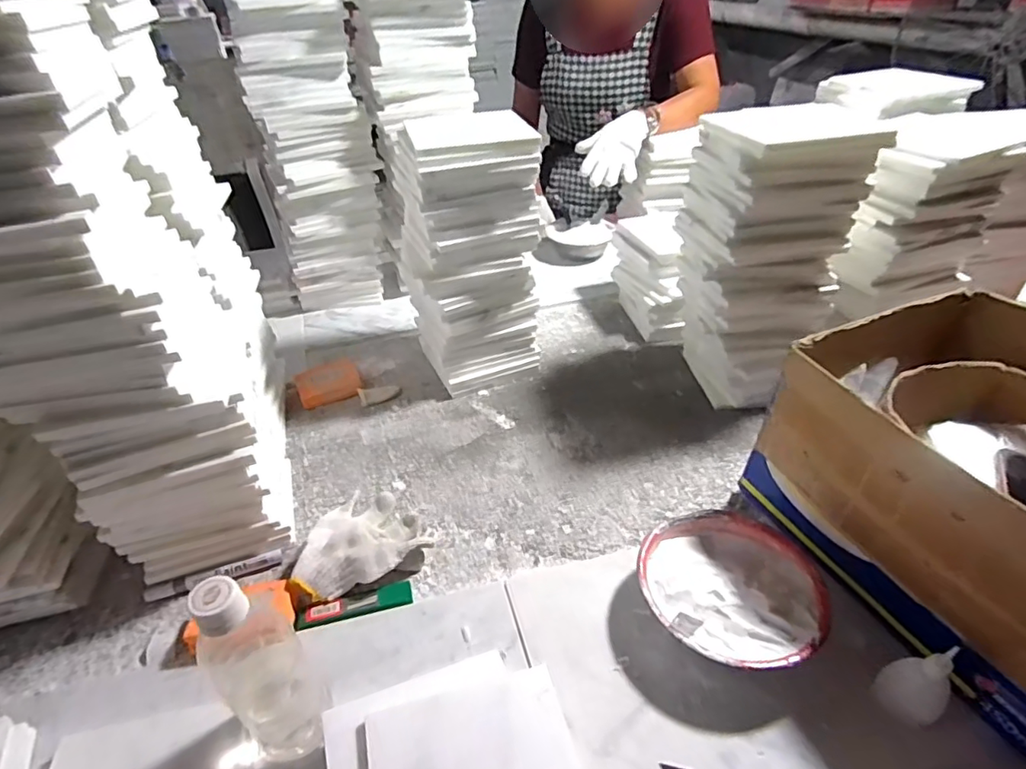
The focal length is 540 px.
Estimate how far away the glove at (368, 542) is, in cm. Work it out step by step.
Endpoints: (284, 578), (426, 533)
Actual size ≈ 17.1 cm
Size in pixels = sqrt((426 - 284)^2 + (578 - 533)^2) = 149 px
Depth = focal length * actual size / size in pixels = 540 * 17.1 / 149 = 62.0 cm
